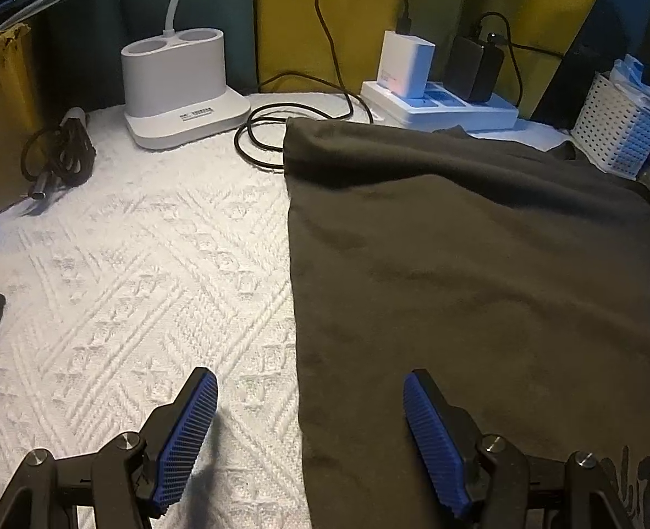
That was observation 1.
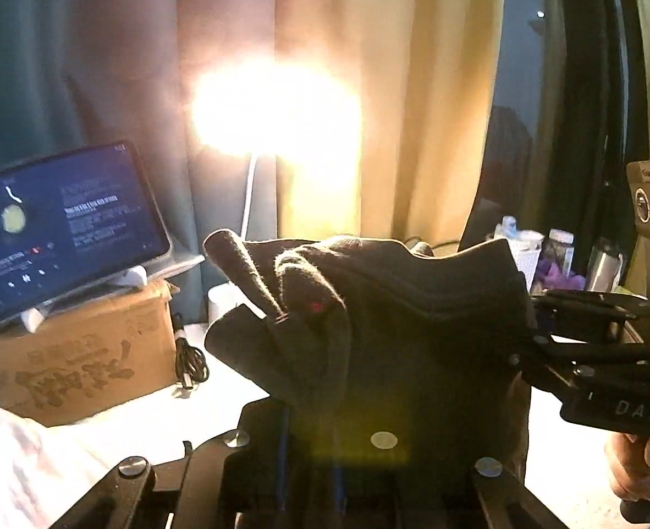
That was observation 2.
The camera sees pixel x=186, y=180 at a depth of 39 cm.
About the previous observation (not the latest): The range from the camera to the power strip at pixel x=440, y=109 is 27 cm.
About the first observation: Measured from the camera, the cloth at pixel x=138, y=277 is 15 cm away.
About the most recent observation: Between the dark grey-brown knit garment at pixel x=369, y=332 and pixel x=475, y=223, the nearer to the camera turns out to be the dark grey-brown knit garment at pixel x=369, y=332.
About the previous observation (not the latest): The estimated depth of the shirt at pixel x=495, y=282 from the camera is 16 cm.
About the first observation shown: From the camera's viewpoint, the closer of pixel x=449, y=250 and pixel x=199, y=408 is pixel x=199, y=408.
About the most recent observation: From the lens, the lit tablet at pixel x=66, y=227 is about 28 cm away.
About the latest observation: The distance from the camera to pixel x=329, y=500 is 6 cm.
